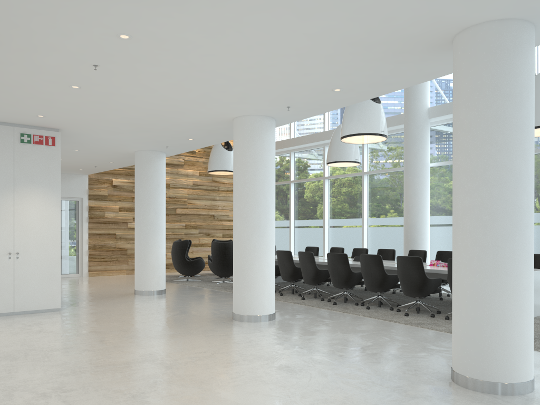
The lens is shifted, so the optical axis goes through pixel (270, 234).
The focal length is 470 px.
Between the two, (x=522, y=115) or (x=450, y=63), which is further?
(x=450, y=63)

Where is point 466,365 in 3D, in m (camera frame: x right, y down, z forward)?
(1.69, 1.12, 4.02)

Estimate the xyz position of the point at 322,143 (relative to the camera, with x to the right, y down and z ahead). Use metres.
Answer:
(1.73, -3.01, 15.41)

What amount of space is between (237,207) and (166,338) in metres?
2.24

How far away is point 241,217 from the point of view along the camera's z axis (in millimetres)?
7044

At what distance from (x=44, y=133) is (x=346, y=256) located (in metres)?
5.61

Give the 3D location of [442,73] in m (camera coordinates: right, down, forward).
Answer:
(1.91, -1.78, 5.16)

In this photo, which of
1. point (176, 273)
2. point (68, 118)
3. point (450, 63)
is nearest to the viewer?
point (450, 63)

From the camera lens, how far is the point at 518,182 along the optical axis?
385 centimetres

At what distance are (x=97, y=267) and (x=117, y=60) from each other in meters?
10.7

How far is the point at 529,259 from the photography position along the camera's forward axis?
12.8 feet

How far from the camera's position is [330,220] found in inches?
608

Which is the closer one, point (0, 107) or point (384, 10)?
point (384, 10)

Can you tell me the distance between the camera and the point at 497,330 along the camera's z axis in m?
3.87

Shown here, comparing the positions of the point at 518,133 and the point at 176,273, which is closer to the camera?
the point at 518,133

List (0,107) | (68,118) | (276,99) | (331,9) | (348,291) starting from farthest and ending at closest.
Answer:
(348,291), (68,118), (0,107), (276,99), (331,9)

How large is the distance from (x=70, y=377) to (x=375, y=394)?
8.98 ft

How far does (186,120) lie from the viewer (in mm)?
7332

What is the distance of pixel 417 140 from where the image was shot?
12.0 metres

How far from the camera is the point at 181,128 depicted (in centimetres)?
793

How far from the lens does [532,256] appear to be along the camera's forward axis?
3.94m

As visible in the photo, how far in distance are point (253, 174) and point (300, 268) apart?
3126 millimetres

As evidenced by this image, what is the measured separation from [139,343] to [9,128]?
173 inches
